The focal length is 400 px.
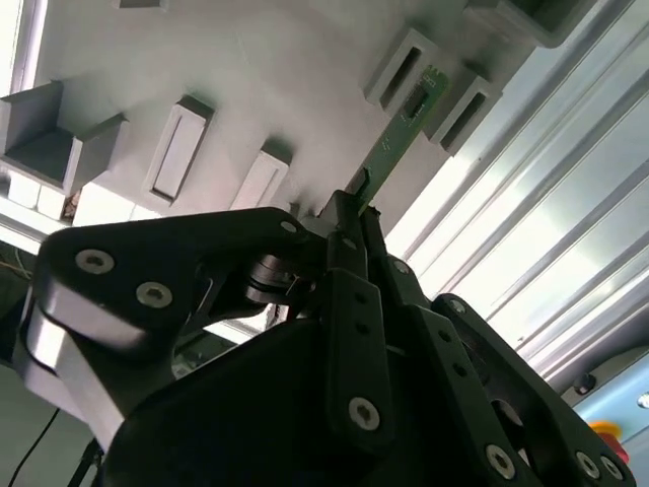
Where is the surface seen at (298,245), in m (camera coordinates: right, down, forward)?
(-0.007, 0.001, 0.110)

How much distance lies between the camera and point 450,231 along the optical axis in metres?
0.250

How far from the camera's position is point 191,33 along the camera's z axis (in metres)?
0.190

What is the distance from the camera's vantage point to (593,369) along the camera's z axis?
0.301m

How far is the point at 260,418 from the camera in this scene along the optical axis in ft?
0.206

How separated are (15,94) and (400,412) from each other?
8.27 inches

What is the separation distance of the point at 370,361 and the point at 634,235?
25.3 cm

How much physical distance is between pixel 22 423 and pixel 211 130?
5.453ft

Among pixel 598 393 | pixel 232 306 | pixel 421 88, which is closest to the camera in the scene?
pixel 232 306

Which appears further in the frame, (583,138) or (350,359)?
(583,138)

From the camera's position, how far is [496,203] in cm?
23.9

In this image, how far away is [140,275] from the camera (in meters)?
0.075

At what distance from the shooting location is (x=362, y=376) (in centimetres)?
7.0

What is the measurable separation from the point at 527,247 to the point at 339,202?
0.163m

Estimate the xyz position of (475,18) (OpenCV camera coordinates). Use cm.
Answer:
(7.0, -10.2, 18.2)

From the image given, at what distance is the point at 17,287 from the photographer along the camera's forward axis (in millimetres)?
1310

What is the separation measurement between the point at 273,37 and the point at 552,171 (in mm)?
169

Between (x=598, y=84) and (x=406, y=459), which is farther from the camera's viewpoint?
(x=598, y=84)

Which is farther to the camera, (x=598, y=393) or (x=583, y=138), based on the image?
(x=598, y=393)

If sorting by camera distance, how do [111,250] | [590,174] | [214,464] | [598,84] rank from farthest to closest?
[590,174], [598,84], [111,250], [214,464]

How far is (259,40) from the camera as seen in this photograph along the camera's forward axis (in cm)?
19.0

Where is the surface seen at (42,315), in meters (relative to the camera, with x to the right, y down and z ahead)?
(-0.050, 0.013, 0.070)

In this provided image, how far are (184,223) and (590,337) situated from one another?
0.311 m
